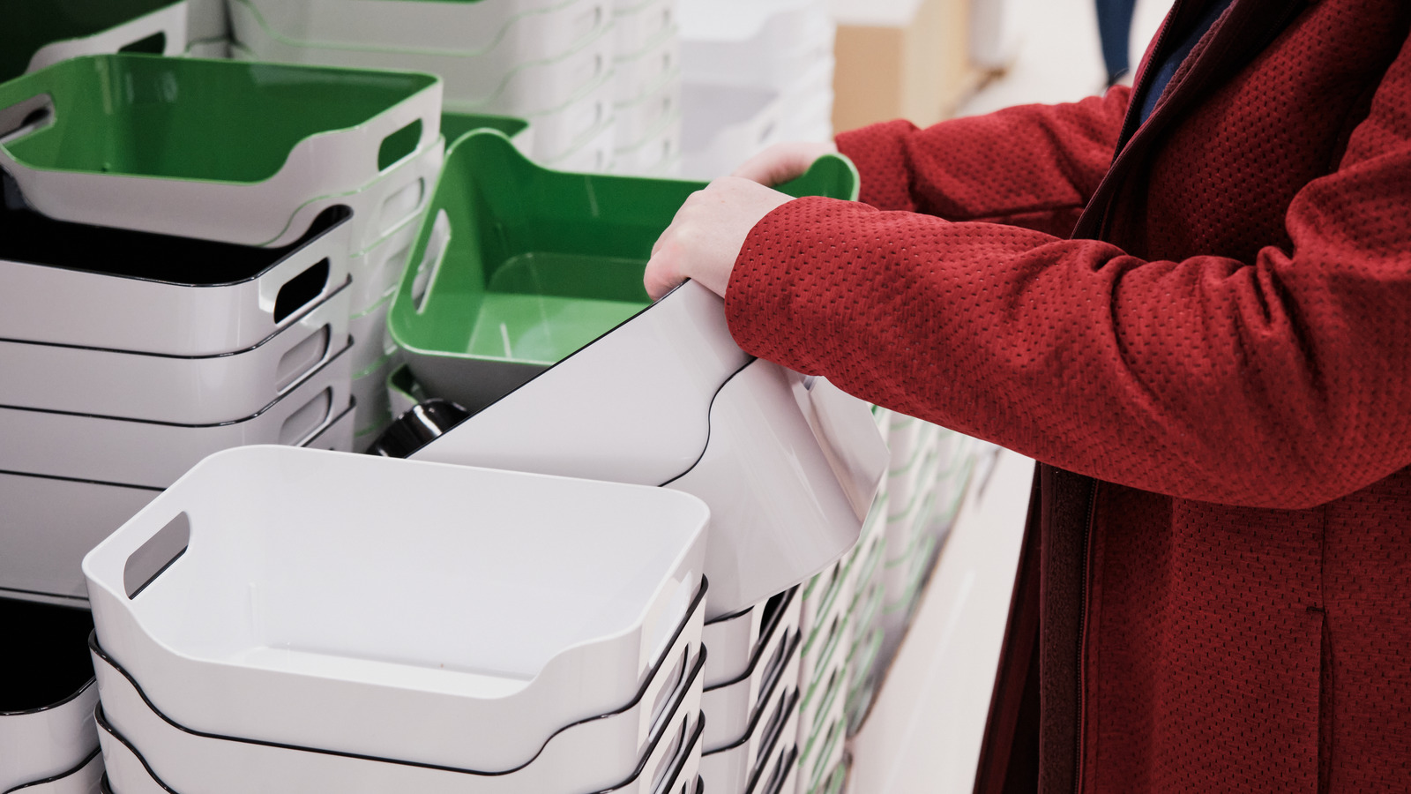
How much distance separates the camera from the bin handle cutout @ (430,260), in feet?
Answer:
It's roughly 4.0 feet from the lens.
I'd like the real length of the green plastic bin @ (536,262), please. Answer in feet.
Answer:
Looks like 1.0 feet.
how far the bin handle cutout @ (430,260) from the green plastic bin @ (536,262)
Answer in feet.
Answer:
0.3 feet or so.
